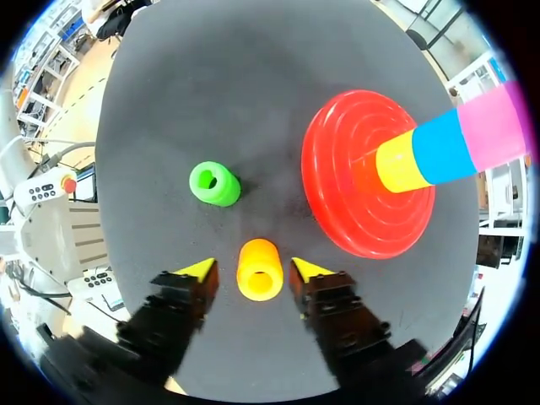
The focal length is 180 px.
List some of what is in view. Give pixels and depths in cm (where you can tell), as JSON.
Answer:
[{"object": "orange cylinder", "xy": [259, 270], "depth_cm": 9.2}, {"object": "green cylinder", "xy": [213, 182]}]

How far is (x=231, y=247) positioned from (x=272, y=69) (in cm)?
18.4

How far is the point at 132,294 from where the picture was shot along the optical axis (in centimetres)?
14.2

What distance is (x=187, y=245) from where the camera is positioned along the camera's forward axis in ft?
0.48

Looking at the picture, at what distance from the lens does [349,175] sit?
0.414 feet

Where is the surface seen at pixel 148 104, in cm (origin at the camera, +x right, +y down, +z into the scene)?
(-12.8, -10.6, 15.4)

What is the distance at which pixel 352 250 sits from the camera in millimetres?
128

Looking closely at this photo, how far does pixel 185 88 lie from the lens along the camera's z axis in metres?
0.15

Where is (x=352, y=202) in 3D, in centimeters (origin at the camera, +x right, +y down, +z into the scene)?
(7.1, 0.4, 12.5)

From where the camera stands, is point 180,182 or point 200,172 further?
point 180,182

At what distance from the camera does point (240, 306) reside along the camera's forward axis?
0.465ft

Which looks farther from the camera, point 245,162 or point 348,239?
point 245,162

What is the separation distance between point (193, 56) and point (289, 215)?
217 mm

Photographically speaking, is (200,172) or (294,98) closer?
(200,172)

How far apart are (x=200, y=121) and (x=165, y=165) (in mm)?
53

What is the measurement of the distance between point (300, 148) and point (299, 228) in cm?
6.9

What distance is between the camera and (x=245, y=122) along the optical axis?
0.499 ft

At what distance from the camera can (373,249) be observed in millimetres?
122
